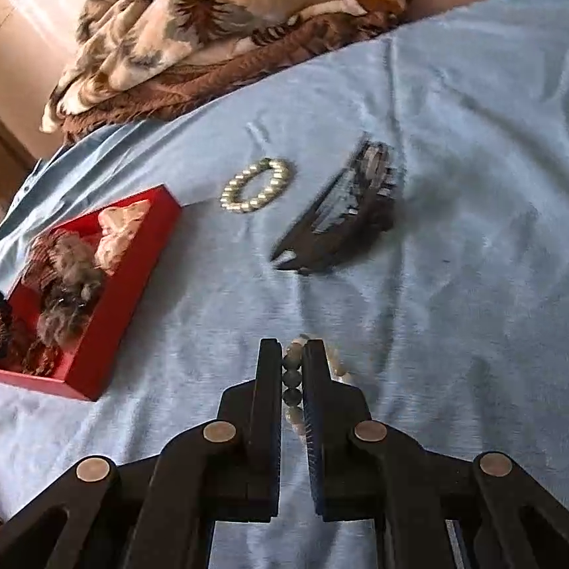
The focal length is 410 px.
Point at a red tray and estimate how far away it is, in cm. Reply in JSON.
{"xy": [79, 373], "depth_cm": 28.7}
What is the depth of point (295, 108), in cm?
46.7
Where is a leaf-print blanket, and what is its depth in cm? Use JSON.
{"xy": [201, 9], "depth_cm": 53.8}
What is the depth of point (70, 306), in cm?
33.5
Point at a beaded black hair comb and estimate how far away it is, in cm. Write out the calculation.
Pixel: (344, 221)
Edges: (318, 196), (374, 242)
Apparent span = √((374 − 318)² + (242 − 196)²) = 72 px
Real span ≈ 5.0 cm
Distance = focal length × real span / apparent span = 410 × 5.0 / 72 = 28.5 cm
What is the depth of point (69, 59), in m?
1.03
